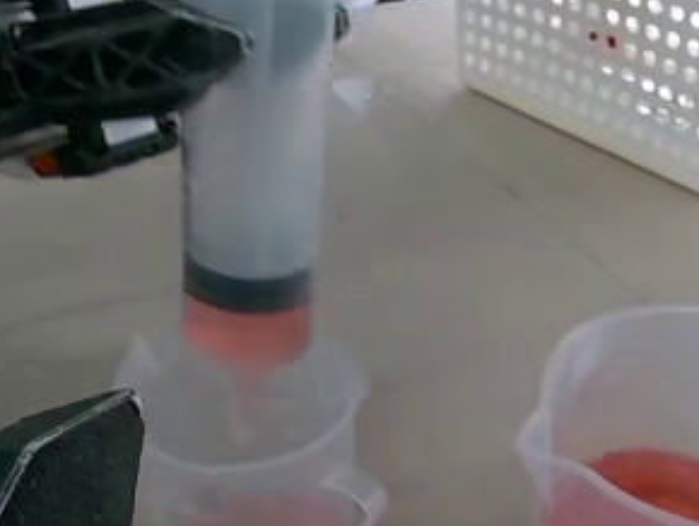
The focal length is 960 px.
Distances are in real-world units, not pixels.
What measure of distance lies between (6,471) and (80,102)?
195 millimetres

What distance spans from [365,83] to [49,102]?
0.442 meters

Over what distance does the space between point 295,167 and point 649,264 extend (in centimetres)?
29.2

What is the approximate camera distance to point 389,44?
74.7 cm

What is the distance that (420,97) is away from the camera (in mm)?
661

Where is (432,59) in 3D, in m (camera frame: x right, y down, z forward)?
(0.062, -0.150, 0.723)

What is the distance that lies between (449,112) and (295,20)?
41.8 centimetres

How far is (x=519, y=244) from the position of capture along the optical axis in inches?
19.80

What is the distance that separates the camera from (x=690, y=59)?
516mm

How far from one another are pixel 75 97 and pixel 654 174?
402mm

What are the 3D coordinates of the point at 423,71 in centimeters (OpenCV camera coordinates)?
(5.3, -13.7, 70.4)

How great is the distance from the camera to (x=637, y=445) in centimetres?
28.7

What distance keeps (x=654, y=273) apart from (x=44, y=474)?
441mm

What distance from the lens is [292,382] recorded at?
27.9 centimetres

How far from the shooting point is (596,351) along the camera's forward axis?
10.70 inches

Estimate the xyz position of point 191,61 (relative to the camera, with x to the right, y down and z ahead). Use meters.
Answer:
(-0.038, -0.048, 0.233)

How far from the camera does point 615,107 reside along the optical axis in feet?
1.876

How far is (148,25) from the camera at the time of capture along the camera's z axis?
0.236 metres
